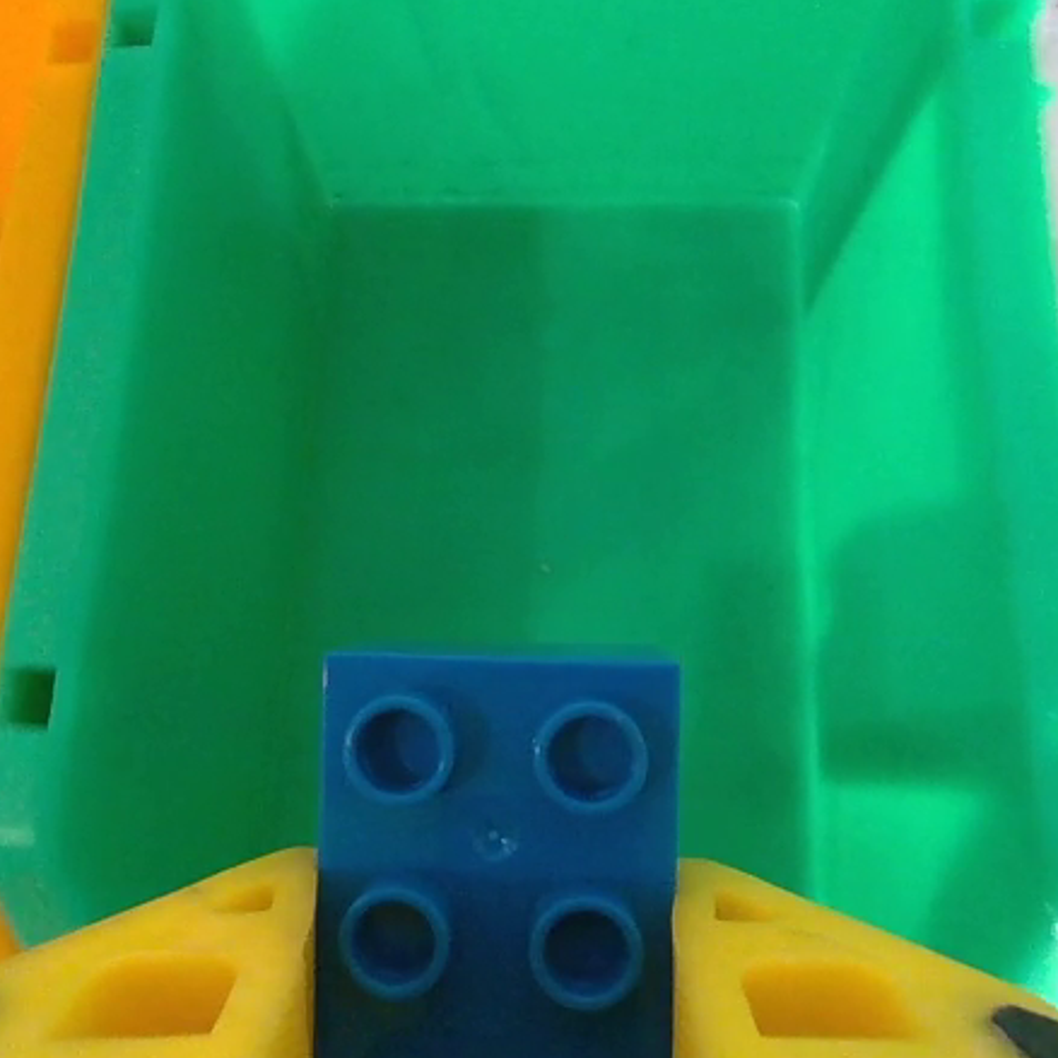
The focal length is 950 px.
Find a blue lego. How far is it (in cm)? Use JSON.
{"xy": [495, 854], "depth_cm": 8.0}
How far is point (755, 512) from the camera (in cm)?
18.3
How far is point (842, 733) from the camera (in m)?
0.158
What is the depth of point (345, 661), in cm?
8.3
